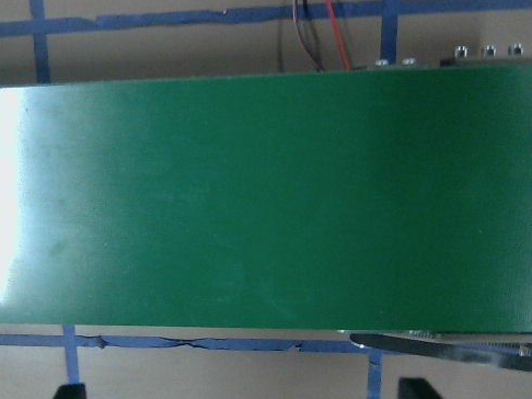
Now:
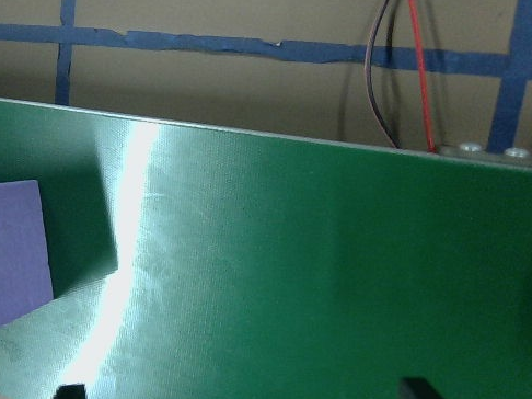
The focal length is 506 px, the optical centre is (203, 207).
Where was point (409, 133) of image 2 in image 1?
[328, 63]
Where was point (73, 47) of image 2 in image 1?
[48, 36]
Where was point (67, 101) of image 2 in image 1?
[49, 80]
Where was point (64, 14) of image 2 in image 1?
[33, 9]
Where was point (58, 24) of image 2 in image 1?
[30, 18]
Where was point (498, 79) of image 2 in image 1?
[380, 17]
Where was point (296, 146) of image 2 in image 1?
[274, 79]
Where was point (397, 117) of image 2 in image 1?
[318, 53]
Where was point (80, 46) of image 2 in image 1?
[54, 34]
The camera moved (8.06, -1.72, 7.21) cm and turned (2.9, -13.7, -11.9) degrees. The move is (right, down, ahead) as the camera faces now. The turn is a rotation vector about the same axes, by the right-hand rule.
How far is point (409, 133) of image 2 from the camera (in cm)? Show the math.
Match in image 1: (328, 63)
Lens distortion: small
Without the rotation = (328, 63) rotated by (-2.9, 13.7, 11.9) degrees = (492, 122)
Parallax in x = 492 - 409 = 83 px
Pixels from centre = 492 - 203 = 289 px
Depth = (focal length * move right - pixels from centre * move ahead) / parallax = (506 * 8.06 - 289 * 7.21) / 83 = (4078.36 - 2083.69) / 83 = 1994.67 / 83 = 24.0 cm
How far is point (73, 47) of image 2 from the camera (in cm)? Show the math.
Match in image 1: (48, 36)
Lens distortion: small
Without the rotation = (48, 36) rotated by (-2.9, 13.7, 11.9) degrees = (208, 55)
Parallax in x = 208 - 73 = 135 px
Pixels from centre = 208 - 203 = 5 px
Depth = (focal length * move right - pixels from centre * move ahead) / parallax = (506 * 8.06 - 5 * 7.21) / 135 = (4078.36 - 36.05) / 135 = 4042.31 / 135 = 29.9 cm
